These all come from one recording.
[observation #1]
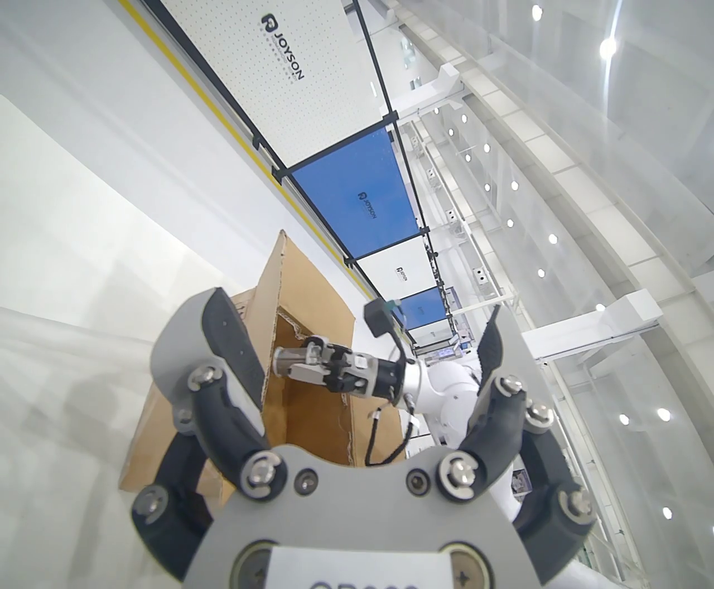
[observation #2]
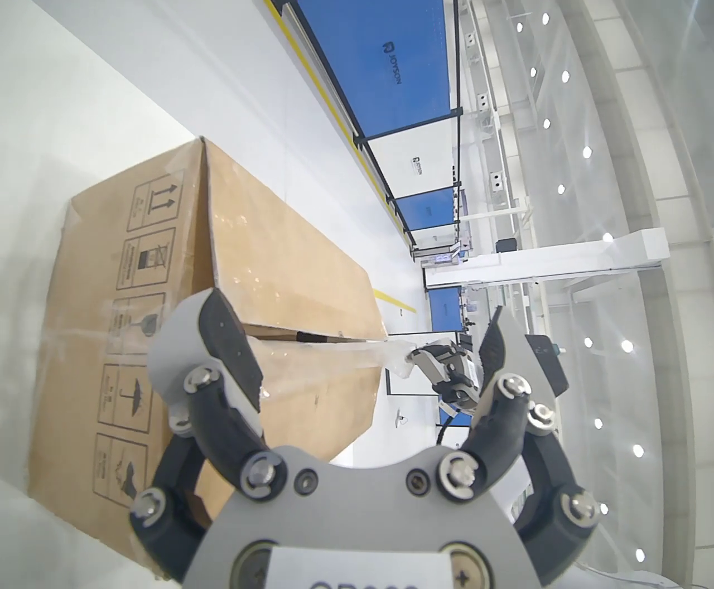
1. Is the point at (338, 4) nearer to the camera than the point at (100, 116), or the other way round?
The point at (100, 116).
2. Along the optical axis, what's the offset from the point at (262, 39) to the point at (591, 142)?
2.89 m.
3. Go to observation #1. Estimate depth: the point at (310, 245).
2.43 m.
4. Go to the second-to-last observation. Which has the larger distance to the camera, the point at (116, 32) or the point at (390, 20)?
The point at (390, 20).
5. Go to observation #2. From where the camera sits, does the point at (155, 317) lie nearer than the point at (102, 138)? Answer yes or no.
Yes.
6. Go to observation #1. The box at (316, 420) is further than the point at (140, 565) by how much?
0.27 m.
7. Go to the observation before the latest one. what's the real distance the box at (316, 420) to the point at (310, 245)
2.06 m.
